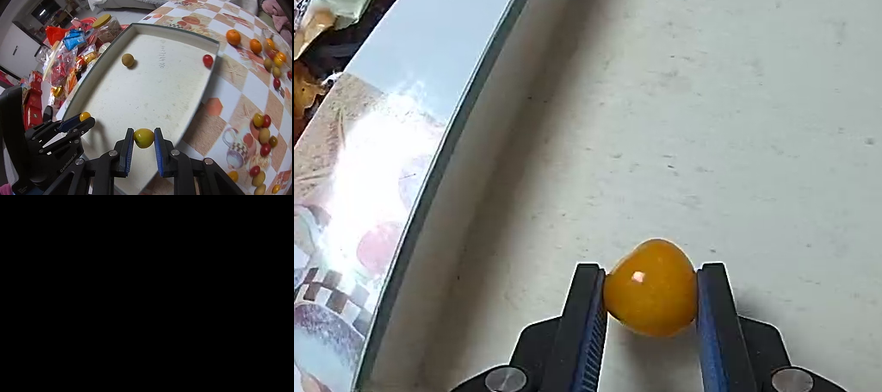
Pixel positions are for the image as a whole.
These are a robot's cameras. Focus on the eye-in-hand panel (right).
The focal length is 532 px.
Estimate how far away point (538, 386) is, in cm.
8.0
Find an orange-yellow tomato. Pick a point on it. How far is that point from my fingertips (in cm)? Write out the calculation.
Where the fingertips would meet: at (651, 281), depth ≈ 13.1 cm
Orange-yellow tomato: at (652, 301), depth ≈ 11.0 cm
Forward = object depth − fingertip depth = 11.0 − 13.1 = -2.1 cm
Right of the fingertips ≈ 0.0 cm
Down from the fingertips ≈ -0.1 cm
Straight-line distance = √(forward² + right² + down²) = √((-2.1)² + 0.0² + (-0.1)²) = 2.1 cm
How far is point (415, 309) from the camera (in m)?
0.124
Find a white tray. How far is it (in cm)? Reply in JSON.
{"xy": [820, 90], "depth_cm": 16.5}
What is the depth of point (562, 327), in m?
0.095
